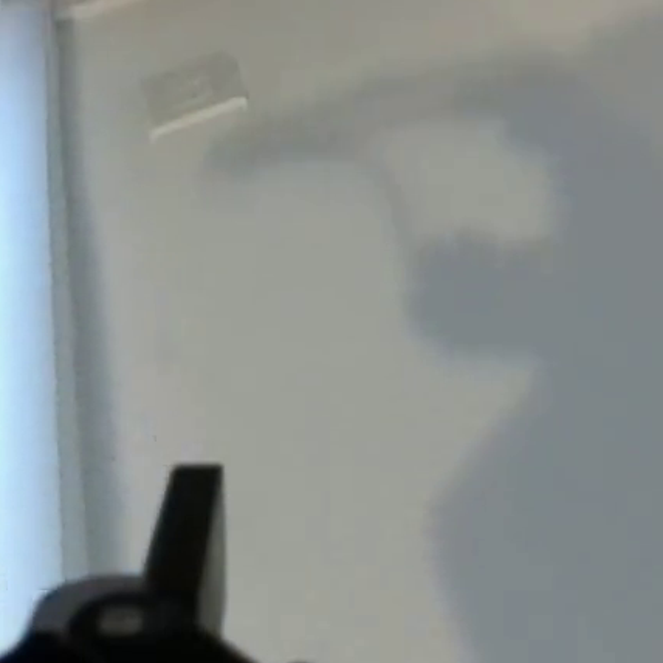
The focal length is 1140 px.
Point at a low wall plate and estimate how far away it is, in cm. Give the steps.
Pixel: (194, 95)
Edges: (147, 106), (240, 77)
Size in the image = √((240 − 147)² + (106 − 77)²) = 97 px
Real size ≈ 6.6 cm
Depth = focal length × real size ÷ size in the image = 1140 × 6.6 ÷ 97 = 77.6 cm
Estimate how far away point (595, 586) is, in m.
0.34
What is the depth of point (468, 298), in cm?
48.3
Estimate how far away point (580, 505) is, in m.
0.37
